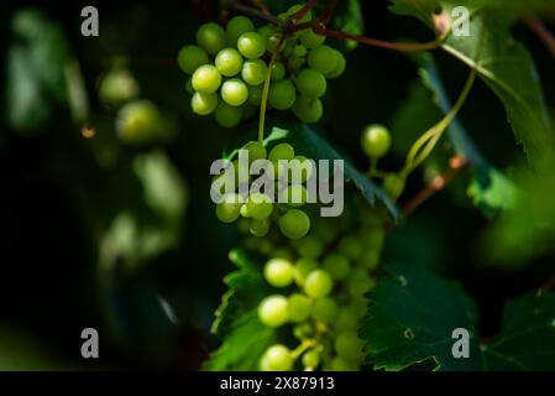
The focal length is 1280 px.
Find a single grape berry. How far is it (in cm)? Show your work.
Position in the image: (376, 141)
Edges: (375, 124), (376, 157)
Size in pixels = sqrt((376 - 375)^2 + (157 - 124)^2) = 33 px
Actual size: about 1.3 cm
Depth = focal length * actual size / size in pixels = 1280 * 1.3 / 33 = 50.4 cm
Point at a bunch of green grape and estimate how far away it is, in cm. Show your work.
Position in the image: (320, 292)
Edges: (292, 369), (360, 206)
Size in pixels = sqrt((360 - 292)^2 + (369 - 206)^2) = 177 px
Actual size: about 6.6 cm
Depth = focal length * actual size / size in pixels = 1280 * 6.6 / 177 = 47.7 cm
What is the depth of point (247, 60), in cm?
42.5
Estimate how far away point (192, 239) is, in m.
0.64
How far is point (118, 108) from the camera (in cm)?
61.6
